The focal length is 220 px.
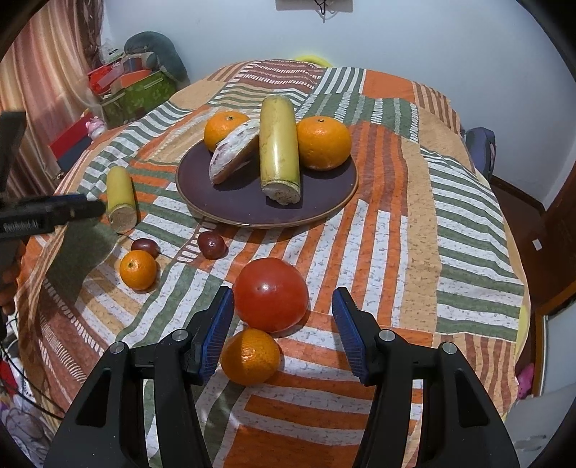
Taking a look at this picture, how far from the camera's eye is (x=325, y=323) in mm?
148

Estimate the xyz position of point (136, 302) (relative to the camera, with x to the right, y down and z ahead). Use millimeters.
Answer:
(-121, 53, 152)

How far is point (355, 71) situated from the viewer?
424mm

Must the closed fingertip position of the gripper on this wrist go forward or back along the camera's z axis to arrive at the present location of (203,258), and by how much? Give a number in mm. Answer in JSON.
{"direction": "forward", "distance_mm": 46}

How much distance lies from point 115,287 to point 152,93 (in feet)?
5.126

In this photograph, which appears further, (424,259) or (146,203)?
(146,203)

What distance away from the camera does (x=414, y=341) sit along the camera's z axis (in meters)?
0.130

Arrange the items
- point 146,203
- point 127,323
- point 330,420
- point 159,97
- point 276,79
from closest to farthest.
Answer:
point 330,420 → point 127,323 → point 146,203 → point 276,79 → point 159,97

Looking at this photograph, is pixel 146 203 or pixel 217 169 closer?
pixel 217 169

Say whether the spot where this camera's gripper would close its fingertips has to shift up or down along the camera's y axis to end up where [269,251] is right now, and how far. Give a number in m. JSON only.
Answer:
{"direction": "up", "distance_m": 0.026}

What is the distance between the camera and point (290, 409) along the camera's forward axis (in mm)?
103

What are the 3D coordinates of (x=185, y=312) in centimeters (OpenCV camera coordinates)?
(-7.1, 5.5, 14.8)

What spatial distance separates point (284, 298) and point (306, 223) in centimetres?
7.1

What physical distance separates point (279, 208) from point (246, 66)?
0.485m

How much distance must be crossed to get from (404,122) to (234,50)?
4.284 ft

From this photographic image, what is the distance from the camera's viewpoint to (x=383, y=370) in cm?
6.0

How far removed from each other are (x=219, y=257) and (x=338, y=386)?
0.130 meters

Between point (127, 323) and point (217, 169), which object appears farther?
point (217, 169)

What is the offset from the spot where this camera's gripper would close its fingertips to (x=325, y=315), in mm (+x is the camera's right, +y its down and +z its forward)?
(31, 19, 23)

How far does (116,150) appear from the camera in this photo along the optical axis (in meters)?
0.287

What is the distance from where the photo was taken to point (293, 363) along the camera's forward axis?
0.132 m

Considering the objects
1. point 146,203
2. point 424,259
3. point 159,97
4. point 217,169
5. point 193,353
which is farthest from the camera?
point 159,97

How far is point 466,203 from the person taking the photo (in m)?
0.194

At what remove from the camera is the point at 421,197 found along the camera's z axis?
20.7 centimetres

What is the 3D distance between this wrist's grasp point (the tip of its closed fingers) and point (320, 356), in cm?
5.0

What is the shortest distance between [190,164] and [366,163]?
0.668 ft

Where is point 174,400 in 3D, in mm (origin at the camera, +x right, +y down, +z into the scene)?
(-29, 43, 42)
